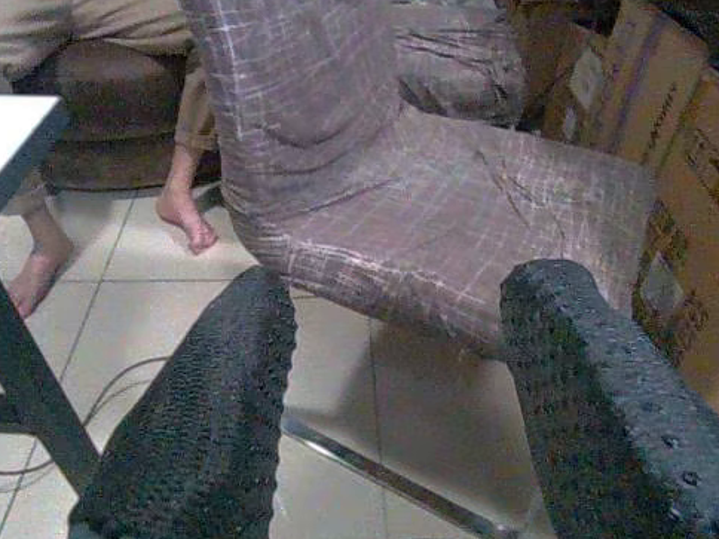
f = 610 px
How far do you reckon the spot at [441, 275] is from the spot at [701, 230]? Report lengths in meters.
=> 0.42
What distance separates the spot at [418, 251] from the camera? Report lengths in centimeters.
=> 66
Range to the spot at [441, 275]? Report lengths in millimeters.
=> 628
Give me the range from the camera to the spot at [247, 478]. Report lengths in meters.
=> 0.07
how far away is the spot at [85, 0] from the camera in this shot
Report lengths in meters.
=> 1.05
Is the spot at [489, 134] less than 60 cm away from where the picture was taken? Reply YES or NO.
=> NO
